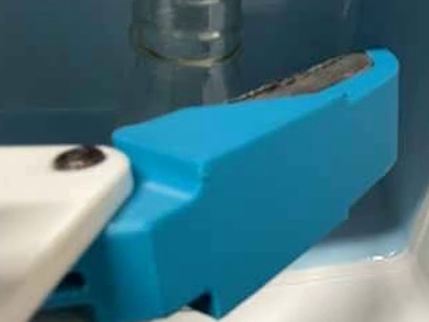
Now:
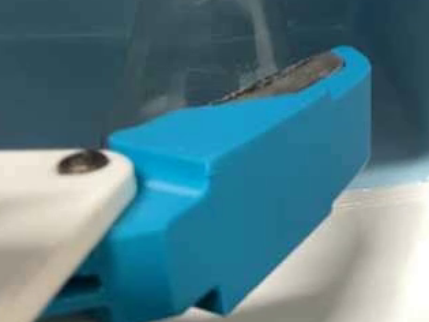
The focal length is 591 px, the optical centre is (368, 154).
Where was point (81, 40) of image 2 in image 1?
[84, 114]
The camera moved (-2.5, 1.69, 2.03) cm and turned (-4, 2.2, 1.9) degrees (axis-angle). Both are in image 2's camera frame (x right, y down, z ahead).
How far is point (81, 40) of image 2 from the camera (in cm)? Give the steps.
Match in image 1: (84, 114)
Lens distortion: small
Corrected for the turn = (84, 114) rotated by (4, -2.2, -1.9) degrees = (52, 81)
Shift in y = 81 − 40 = 41 px
Pixels from centre = 81 − 154 = -73 px
Depth = (focal length × move down − pixels from centre × move ahead) / shift = (591 × 1.69 − (-73) × 2.03) / 41 = (998.79 − (-148.19)) / 41 = 1146.98 / 41 = 28.0 cm
